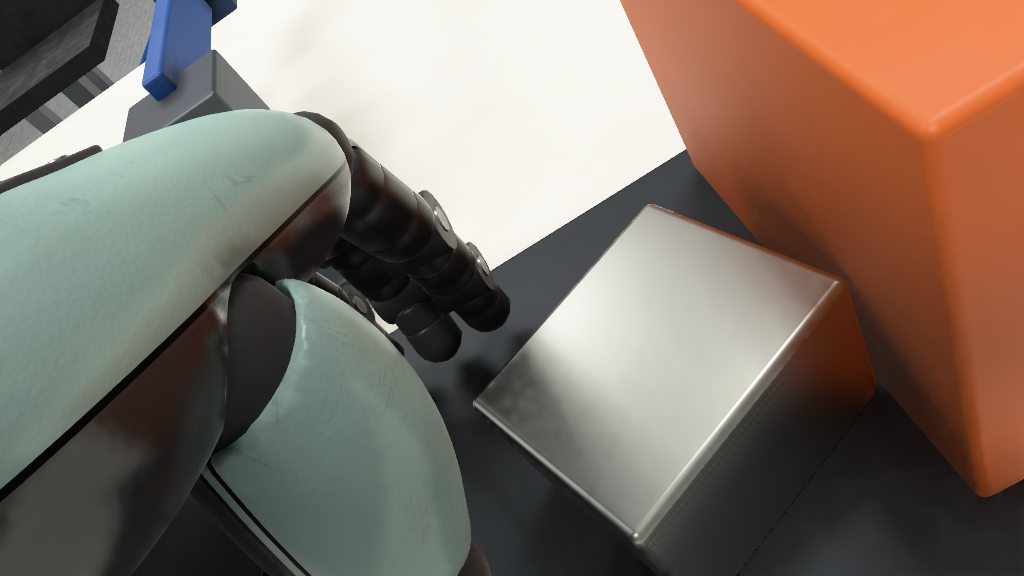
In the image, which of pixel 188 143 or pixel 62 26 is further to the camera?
pixel 62 26

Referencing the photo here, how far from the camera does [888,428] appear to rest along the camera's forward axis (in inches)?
6.24

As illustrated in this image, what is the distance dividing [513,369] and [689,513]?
0.05 metres

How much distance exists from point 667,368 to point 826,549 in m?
0.05

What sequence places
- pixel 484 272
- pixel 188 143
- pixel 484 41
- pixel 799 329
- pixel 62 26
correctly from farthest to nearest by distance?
pixel 62 26, pixel 484 41, pixel 484 272, pixel 799 329, pixel 188 143

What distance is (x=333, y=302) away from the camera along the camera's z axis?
3.74 inches

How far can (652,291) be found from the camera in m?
0.16

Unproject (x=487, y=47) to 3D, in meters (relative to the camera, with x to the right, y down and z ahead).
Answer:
(-0.013, -0.125, 0.406)

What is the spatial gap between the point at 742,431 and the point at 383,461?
2.73 inches

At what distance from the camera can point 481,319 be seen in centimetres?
21.0

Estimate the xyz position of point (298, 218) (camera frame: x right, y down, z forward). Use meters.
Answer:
(-0.029, -0.009, 0.105)

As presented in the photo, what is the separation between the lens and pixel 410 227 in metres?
0.17

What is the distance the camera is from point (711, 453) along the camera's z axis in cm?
13.1

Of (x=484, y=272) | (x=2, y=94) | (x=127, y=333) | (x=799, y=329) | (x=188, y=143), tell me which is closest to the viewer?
(x=127, y=333)

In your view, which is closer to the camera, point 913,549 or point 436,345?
point 913,549

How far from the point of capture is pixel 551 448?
0.477ft

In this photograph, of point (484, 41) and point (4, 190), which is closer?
point (4, 190)

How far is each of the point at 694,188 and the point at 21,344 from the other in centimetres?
19.0

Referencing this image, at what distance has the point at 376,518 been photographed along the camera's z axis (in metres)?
0.09

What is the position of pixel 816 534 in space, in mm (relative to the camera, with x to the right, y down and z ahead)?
(60, 48, 153)

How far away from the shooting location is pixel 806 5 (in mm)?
100

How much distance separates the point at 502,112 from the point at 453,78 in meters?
0.06

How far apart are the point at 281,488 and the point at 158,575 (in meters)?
0.12
